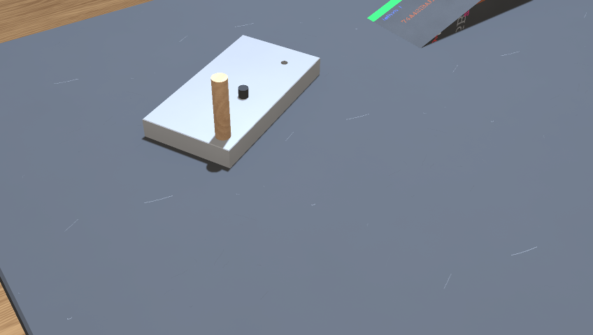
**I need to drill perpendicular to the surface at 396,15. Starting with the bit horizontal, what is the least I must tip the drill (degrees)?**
73°

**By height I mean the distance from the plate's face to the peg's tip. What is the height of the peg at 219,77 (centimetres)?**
4.9 cm

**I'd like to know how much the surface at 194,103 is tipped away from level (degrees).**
0°

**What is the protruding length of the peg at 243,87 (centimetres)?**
0.8 cm

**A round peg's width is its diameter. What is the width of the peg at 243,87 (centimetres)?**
0.8 cm

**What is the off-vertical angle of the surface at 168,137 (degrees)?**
0°

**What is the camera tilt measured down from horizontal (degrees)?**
41°

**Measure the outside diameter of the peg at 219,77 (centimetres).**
1.1 cm

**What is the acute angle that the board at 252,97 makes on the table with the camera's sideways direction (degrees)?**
62°

